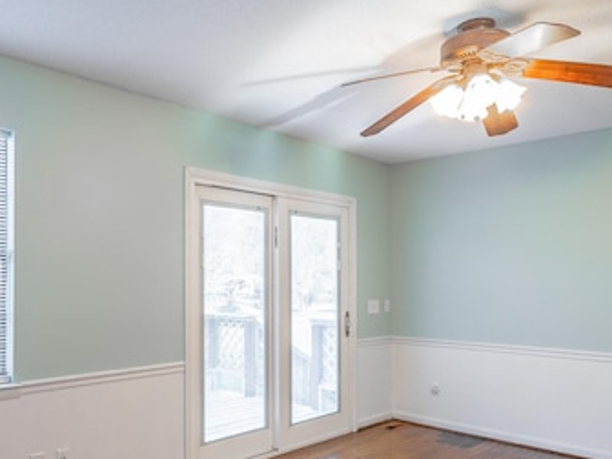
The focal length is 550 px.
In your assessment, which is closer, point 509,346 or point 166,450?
point 166,450

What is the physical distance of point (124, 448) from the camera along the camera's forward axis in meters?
3.20

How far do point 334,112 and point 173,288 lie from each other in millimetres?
1658

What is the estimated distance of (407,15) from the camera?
2.60 meters

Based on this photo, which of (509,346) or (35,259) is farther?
(509,346)

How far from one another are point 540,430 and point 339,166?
280 centimetres

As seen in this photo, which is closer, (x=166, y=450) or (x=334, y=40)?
(x=334, y=40)

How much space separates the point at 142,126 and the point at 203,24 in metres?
1.08

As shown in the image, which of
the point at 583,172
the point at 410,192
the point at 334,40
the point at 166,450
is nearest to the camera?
the point at 334,40

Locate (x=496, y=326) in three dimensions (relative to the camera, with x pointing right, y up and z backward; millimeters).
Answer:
(1651, -876, -4988)

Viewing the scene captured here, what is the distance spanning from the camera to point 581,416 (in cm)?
449

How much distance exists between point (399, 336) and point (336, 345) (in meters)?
0.92

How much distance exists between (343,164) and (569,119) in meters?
1.77

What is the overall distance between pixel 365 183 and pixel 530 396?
2.36m

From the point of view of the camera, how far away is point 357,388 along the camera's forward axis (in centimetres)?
506

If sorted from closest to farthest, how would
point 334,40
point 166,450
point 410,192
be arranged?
1. point 334,40
2. point 166,450
3. point 410,192

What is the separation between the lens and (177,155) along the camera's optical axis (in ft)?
12.1

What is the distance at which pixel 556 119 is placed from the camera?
4.30 m

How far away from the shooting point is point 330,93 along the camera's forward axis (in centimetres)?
358

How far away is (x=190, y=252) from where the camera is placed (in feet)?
12.2

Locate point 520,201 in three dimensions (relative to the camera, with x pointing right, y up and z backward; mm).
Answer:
(1798, 220, -4962)

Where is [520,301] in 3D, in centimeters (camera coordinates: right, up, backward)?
(180, -63, -489)

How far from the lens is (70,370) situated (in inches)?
117
